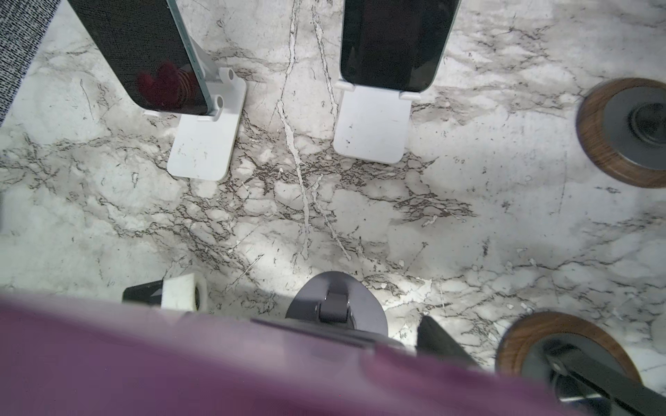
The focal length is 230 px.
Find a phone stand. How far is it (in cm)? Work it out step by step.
Location: (373, 116)
Edge pixels: (338, 117), (407, 129)
Size in pixels = √((407 − 338)² + (129 − 117)²) = 70 px
Real size ≈ 6.8 cm
Depth = focal length × real size / size in pixels = 230 × 6.8 / 70 = 22.3 cm
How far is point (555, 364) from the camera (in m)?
0.16
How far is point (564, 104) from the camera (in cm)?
22.0
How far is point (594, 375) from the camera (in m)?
0.15
